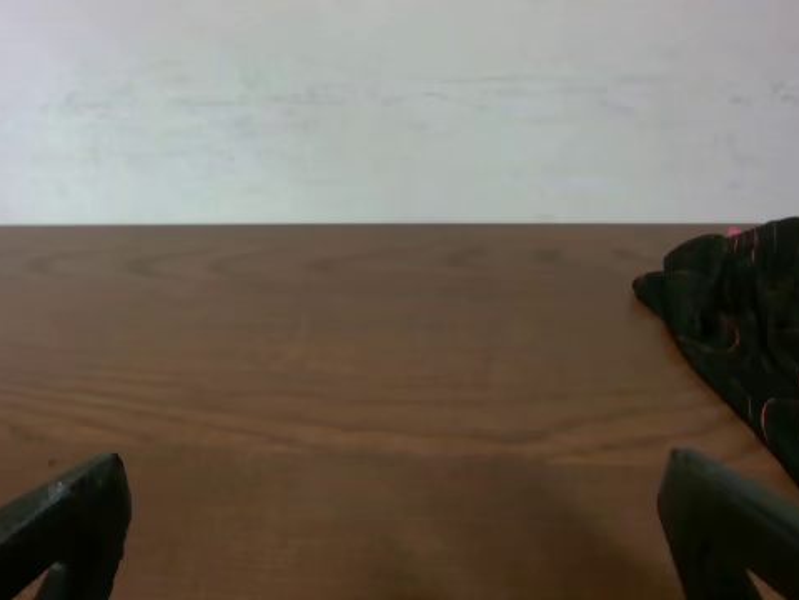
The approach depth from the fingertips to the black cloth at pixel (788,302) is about 30.9 cm.
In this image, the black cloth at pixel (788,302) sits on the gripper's right.
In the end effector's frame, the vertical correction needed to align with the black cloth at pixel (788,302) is 10.6 cm down.
